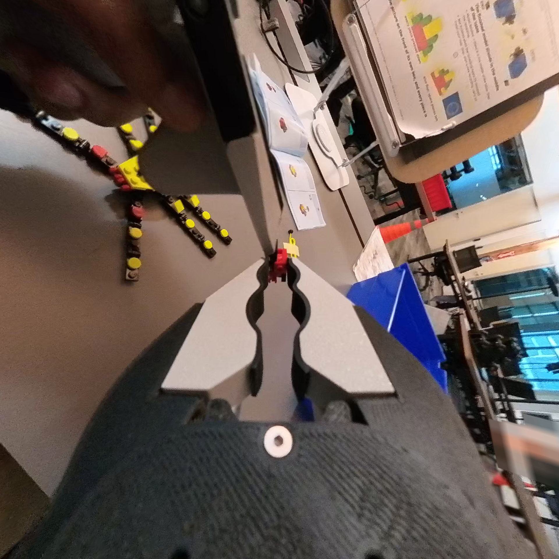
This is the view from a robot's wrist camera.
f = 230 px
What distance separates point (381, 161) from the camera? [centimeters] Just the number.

225.7

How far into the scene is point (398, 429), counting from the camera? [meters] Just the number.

0.056

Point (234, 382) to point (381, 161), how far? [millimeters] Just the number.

2675

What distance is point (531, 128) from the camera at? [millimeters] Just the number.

4534

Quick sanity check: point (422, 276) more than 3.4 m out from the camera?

yes

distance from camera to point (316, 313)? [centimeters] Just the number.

9.0

